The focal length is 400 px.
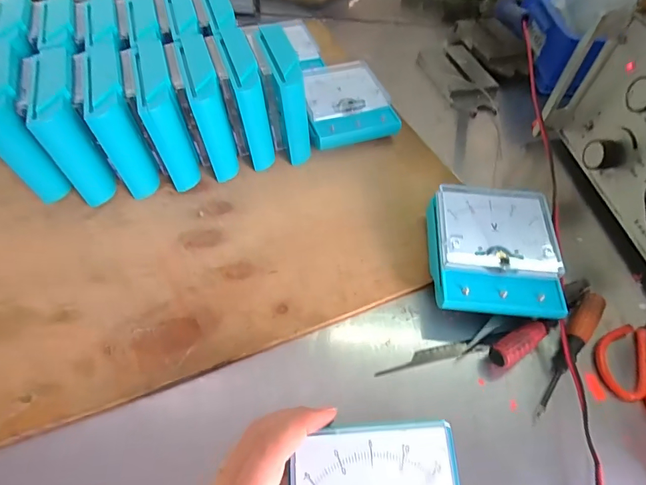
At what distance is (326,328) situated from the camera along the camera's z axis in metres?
0.329

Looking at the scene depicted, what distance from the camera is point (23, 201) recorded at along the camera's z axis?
0.391m

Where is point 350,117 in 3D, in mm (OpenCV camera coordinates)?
(31, -140, 445)

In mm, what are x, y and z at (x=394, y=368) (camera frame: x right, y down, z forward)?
(56, 100, 317)

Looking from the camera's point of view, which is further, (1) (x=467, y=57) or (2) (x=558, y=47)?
(1) (x=467, y=57)

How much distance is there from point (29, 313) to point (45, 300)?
0.047 ft

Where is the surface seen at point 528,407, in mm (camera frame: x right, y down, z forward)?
(157, 126, 304)

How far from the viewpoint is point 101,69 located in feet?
1.197

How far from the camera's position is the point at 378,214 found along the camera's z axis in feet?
1.295

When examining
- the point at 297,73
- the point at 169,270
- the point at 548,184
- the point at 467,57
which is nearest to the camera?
the point at 169,270

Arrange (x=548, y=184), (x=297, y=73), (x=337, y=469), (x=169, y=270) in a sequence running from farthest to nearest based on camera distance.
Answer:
(x=548, y=184) > (x=297, y=73) > (x=169, y=270) > (x=337, y=469)

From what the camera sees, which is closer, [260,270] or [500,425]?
[500,425]

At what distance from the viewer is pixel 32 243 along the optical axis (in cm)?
36.0

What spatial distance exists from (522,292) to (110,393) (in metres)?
0.324

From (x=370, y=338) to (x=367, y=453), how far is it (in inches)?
4.05

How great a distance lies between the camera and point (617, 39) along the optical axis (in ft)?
1.344

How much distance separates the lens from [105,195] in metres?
0.389

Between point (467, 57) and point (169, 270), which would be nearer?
point (169, 270)

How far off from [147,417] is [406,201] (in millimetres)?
293

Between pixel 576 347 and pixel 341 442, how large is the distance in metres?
0.217

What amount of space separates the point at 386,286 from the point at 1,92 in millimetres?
365

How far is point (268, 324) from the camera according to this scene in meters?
0.328

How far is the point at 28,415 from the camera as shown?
274mm
